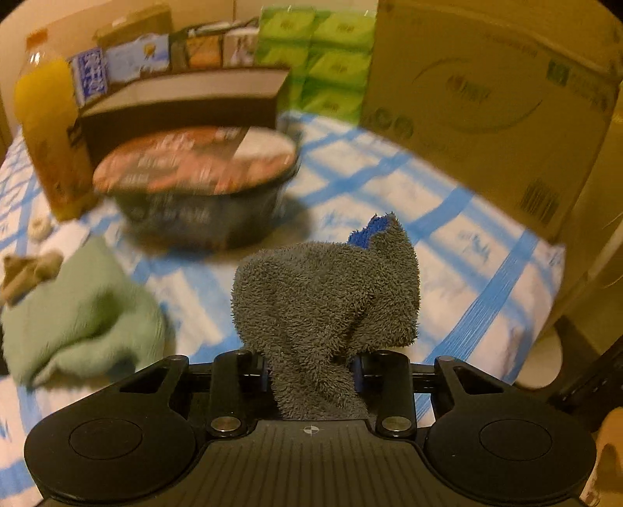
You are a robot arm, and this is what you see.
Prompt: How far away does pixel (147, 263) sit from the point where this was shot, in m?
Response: 0.260 m

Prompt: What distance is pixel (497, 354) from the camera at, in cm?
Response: 21.6 cm

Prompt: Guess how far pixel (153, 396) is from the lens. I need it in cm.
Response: 6.2 cm

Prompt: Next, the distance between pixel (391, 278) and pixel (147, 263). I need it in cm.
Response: 25.0 cm

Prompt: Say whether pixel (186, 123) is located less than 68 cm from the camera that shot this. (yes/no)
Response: yes

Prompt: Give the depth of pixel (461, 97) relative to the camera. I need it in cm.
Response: 33.1 cm

